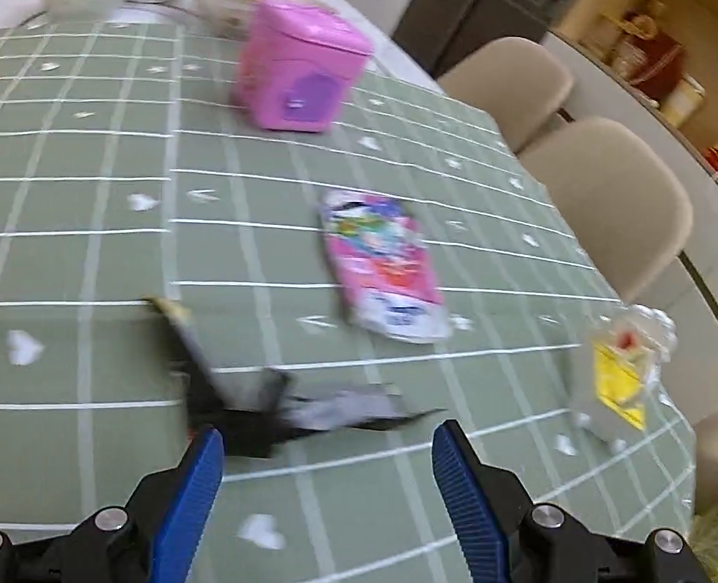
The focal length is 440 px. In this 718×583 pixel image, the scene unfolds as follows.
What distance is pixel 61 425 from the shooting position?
0.440ft

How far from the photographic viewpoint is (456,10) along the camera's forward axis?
4.800 ft

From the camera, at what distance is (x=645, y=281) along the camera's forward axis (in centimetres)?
73.1

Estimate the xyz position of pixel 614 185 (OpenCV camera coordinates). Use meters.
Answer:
(0.543, -0.233, 0.802)

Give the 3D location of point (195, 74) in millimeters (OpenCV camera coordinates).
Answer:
(-141, -197, 338)

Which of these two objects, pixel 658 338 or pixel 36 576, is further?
pixel 658 338

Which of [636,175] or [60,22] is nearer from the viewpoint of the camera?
[60,22]

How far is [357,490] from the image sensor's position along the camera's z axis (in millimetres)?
174

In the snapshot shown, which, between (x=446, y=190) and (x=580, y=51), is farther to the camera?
(x=580, y=51)

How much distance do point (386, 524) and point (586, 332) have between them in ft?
0.862

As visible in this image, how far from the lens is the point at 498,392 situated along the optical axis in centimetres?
24.9

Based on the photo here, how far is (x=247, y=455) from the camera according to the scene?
0.155 m

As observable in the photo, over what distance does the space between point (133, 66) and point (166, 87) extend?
0.049 meters

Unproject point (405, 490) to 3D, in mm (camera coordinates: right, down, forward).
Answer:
(22, 89, 184)

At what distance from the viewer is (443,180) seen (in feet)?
1.273

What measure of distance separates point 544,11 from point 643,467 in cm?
142.1

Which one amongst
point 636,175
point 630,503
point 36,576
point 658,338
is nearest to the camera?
point 36,576

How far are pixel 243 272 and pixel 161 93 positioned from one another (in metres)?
0.192

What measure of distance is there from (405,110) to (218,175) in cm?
28.1

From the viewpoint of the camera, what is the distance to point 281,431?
155 millimetres

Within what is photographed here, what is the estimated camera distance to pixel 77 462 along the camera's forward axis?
129mm

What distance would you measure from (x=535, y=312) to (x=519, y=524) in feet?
0.896

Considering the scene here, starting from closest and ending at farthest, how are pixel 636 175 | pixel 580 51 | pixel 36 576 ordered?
1. pixel 36 576
2. pixel 636 175
3. pixel 580 51
